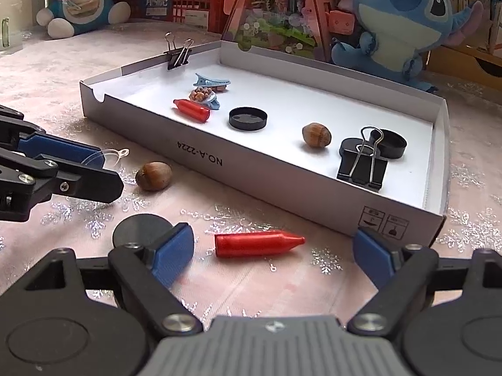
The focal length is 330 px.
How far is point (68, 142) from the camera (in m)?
0.171
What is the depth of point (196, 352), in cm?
4.8
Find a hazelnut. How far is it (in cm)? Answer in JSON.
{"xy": [154, 176], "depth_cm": 19.1}
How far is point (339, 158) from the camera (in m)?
0.254
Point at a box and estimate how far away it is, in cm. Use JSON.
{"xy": [280, 174], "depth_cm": 18.4}
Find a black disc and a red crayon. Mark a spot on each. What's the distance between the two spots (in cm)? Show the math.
Black disc: at (140, 229), depth ≈ 14.0 cm
Red crayon: at (258, 244), depth ≈ 15.8 cm
Offset in the image plane ≈ 5.5 cm
Depth offset = 15.8 - 14.0 = 1.8 cm
Distance = √(offset in the image plane² + depth offset²) = √(5.5² + 1.8²) = 5.8 cm
